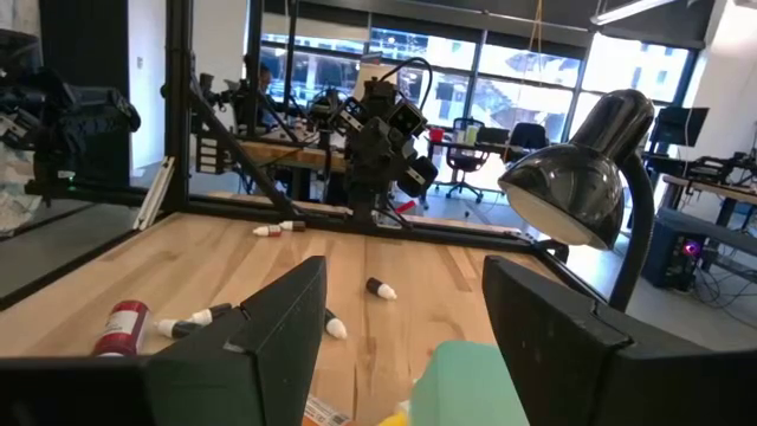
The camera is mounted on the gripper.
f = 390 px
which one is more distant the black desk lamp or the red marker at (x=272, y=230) red marker
